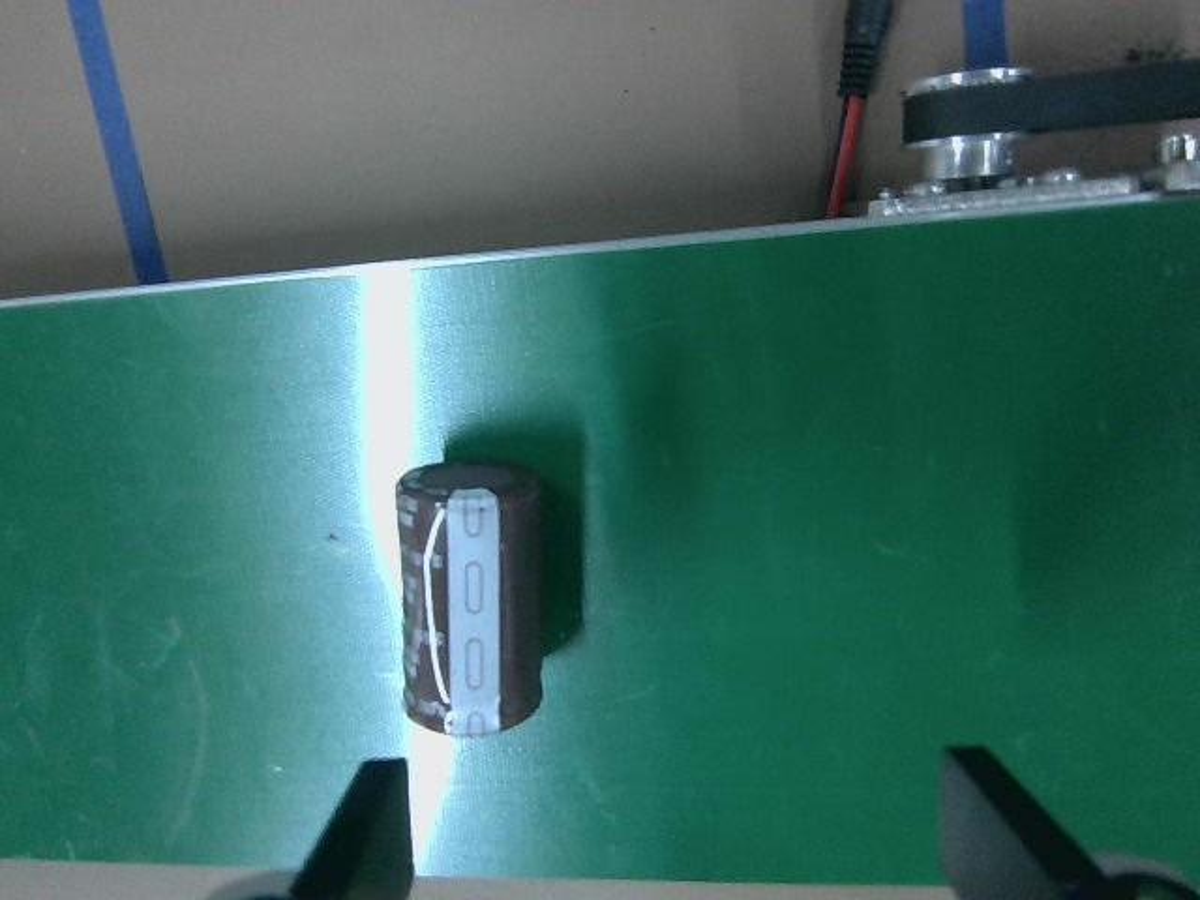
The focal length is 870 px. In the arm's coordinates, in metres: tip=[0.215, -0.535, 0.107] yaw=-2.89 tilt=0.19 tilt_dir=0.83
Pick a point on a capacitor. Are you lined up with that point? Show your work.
Capacitor: pixel (469, 514)
Going straight down, the gripper lands at: (684, 678)
Error right in the image ~ -0.040 m
Error up in the image ~ 0.044 m
Image right, in the arm's axes = (cos(yaw), sin(yaw)) = (cos(-2.89), sin(-2.89)) = (-0.969, -0.249)
Image up, in the arm's axes = (-sin(yaw), cos(yaw)) = (0.249, -0.969)
Move = error right * image right + error up * image up = -0.040 * (-0.969, -0.249) + 0.044 * (0.249, -0.969) = (0.050, -0.033) m
Goal = tip + move = (0.215, -0.535) + (0.050, -0.033) = (0.265, -0.568) m
Length of the move = sqrt(0.050**2 + (-0.033)**2) = 0.060 m
Lined up (within 0.02 m)? 0.060 >= 0.02, so no
